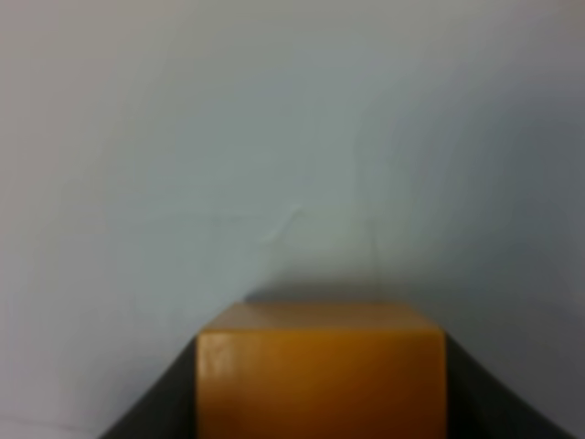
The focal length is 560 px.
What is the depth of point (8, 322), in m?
0.15
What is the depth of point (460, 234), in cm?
13.1
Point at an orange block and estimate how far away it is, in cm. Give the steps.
Position in the image: (350, 370)
Edge pixels: (196, 371), (445, 371)
Apparent span = 445 - 196 = 249 px
Actual span ≈ 4.3 cm
Distance = focal length · actual span / apparent span = 560 · 4.3 / 249 = 9.7 cm
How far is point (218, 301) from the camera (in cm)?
14.2
